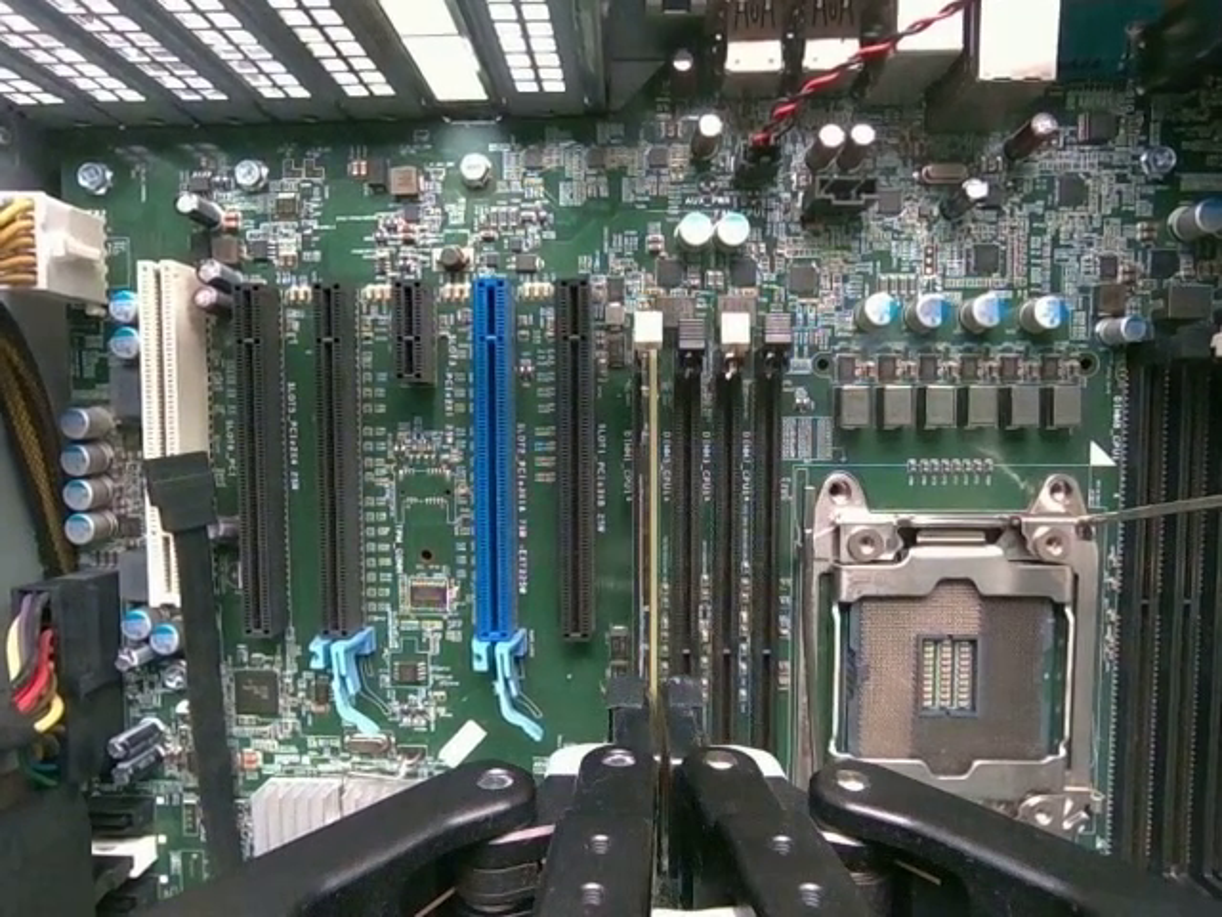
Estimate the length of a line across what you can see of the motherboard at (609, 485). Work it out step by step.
Real span ≈ 26.8 cm
Edges: (81, 509), (1123, 462)
Apparent span = √((1123 - 81)² + (509 - 462)²) = 1043 px
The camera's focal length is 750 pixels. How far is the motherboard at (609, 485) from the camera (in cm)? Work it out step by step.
Depth = focal length · real span / apparent span = 750 · 26.8 / 1043 = 19.3 cm
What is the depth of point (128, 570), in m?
0.197
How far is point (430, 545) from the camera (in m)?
0.197
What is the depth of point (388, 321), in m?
0.195
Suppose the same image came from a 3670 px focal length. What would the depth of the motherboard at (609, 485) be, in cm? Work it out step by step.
Depth = focal length · real span / apparent span = 3670 · 26.8 / 1043 = 94.3 cm
